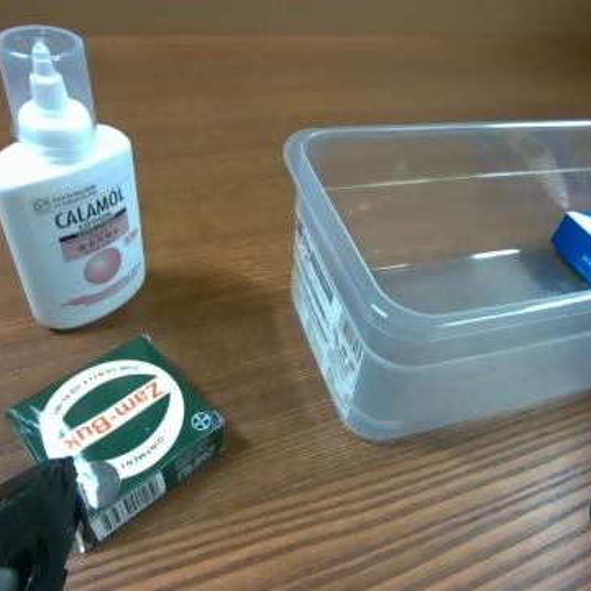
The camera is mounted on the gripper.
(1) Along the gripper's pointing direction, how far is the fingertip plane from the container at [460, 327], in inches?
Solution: Approx. 3.7in
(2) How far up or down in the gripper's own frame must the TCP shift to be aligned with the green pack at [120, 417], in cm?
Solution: Down 6.6cm
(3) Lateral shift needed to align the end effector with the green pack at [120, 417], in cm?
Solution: Left 8.9cm
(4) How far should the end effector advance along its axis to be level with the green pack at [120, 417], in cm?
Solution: Approx. 10.1cm
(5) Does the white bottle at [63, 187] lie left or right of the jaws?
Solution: Left
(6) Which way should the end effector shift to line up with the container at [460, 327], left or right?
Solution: Right
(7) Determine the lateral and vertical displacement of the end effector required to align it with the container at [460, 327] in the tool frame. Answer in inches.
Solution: Right 1.7in, then down 0.8in
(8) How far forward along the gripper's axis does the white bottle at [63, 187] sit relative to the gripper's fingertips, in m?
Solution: Approx. 0.144m
